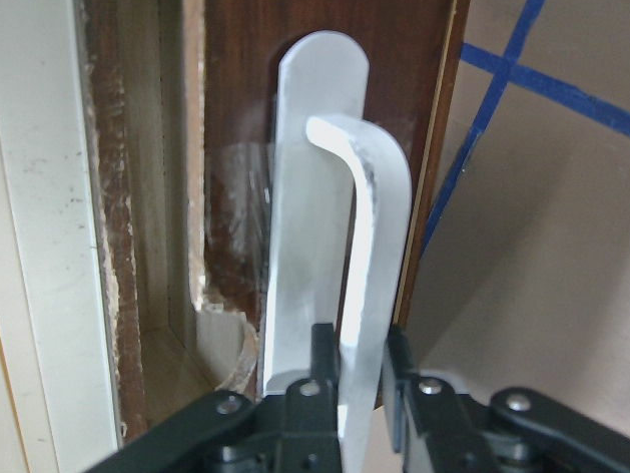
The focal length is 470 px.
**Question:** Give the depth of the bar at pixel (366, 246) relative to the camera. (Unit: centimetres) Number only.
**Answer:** 12.0

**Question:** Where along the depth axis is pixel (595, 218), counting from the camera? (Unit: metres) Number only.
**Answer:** 0.233

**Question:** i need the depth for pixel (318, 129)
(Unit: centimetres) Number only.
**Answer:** 12.5

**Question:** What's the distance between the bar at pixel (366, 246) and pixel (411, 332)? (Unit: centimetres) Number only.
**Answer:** 24.9

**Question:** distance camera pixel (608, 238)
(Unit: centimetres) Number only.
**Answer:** 23.0

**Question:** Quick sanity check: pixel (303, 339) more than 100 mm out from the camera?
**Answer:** yes

